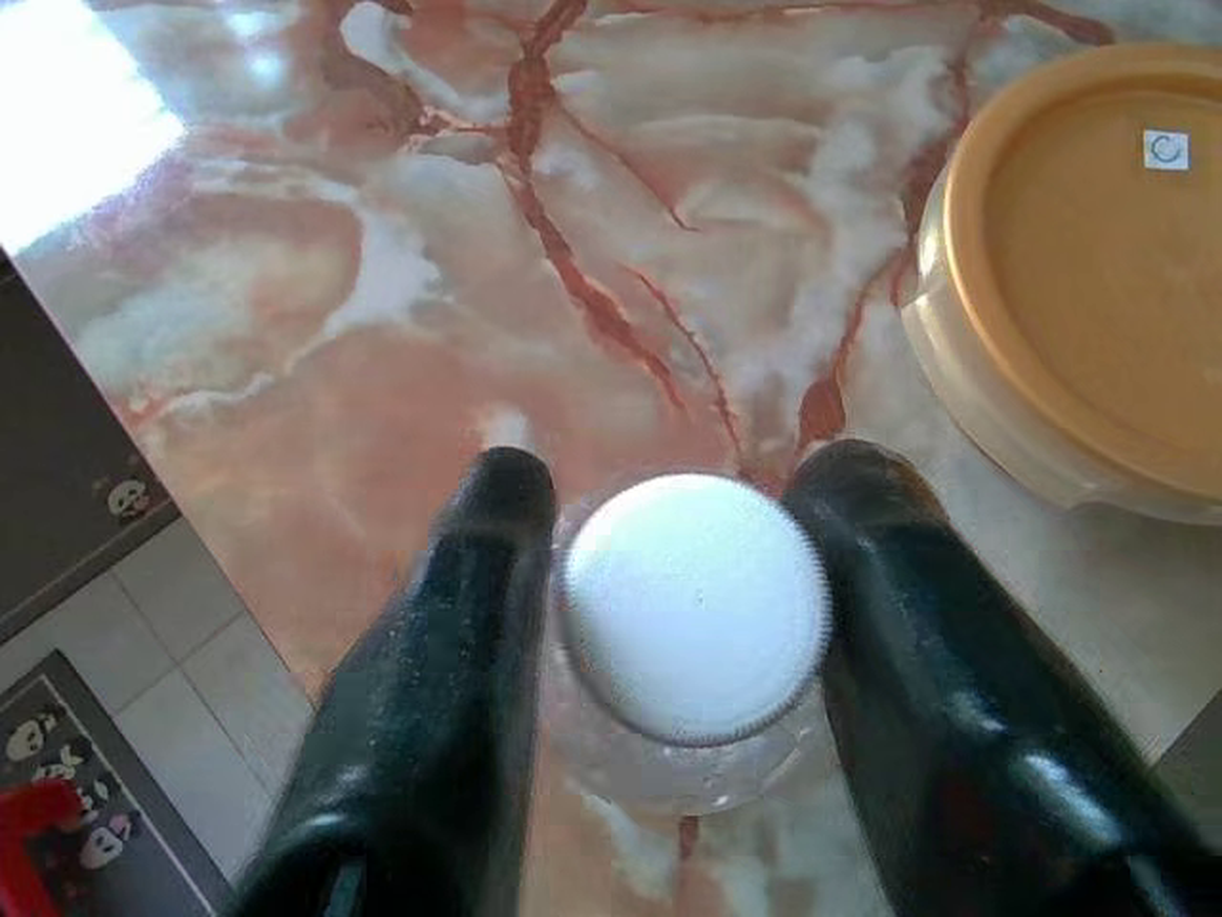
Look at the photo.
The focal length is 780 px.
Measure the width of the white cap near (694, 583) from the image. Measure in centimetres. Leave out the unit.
2.8
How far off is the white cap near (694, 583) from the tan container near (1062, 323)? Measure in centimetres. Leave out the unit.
14.7
